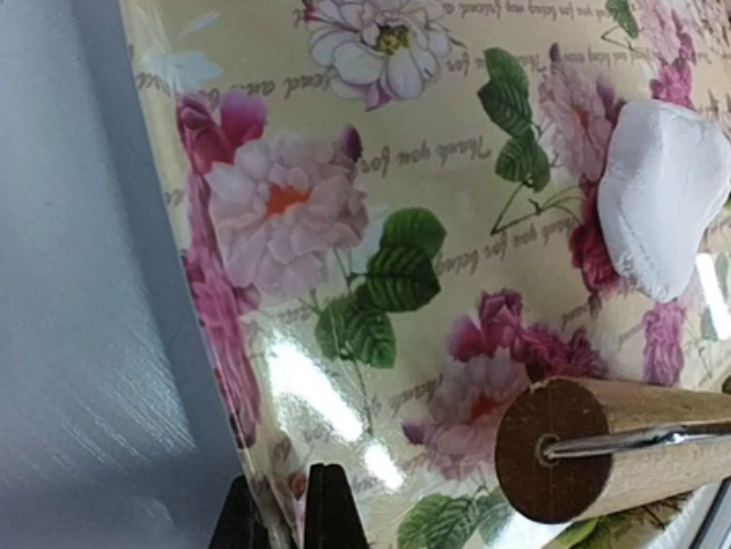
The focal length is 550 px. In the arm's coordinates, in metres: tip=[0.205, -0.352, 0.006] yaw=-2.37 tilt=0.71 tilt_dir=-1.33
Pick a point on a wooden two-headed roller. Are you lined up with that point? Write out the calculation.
Wooden two-headed roller: at (582, 419)
Going straight down, the gripper lands at: (289, 495)
Offset right in the picture ≈ 0.048 m
Offset up in the picture ≈ 0.013 m
Picture right, in the arm's axes = (cos(yaw), sin(yaw)) = (cos(-2.37), sin(-2.37)) = (-0.717, -0.697)
Picture up, in the arm's axes = (-sin(yaw), cos(yaw)) = (0.697, -0.717)
Move = offset right × picture right + offset up × picture up = 0.048 × (-0.717, -0.697) + 0.013 × (0.697, -0.717) = (-0.025, -0.043) m
Target = tip + move = (0.205, -0.352) + (-0.025, -0.043) = (0.180, -0.395) m
Length of the move = √((-0.025)² + (-0.043)²) = 0.050 m
Lined up (within 0.02 m)? 0.050 ≥ 0.02, so no
